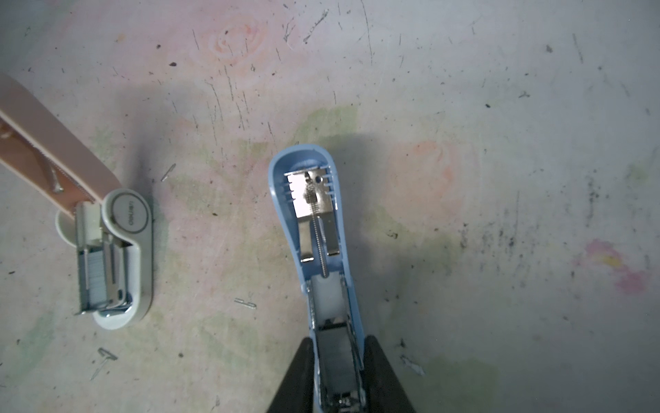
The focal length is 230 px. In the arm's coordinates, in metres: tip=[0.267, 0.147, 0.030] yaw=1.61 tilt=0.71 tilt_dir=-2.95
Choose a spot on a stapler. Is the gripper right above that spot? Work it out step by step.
Stapler: at (104, 212)
Spot straight below the gripper: (332, 349)
Error right in the image ≈ -0.112 m
Error up in the image ≈ 0.056 m
Image right, in the arm's axes = (cos(yaw), sin(yaw)) = (cos(1.61), sin(1.61)) = (-0.039, 0.999)
Image up, in the arm's axes = (-sin(yaw), cos(yaw)) = (-0.999, -0.039)
Move = error right × image right + error up × image up = -0.112 × (-0.039, 0.999) + 0.056 × (-0.999, -0.039) = (-0.052, -0.114) m
Goal = tip + move = (0.267, 0.147) + (-0.052, -0.114) = (0.215, 0.033) m
Length of the move = √((-0.052)² + (-0.114)²) = 0.125 m
Lined up (within 0.02 m)? 0.125 ≥ 0.02, so no
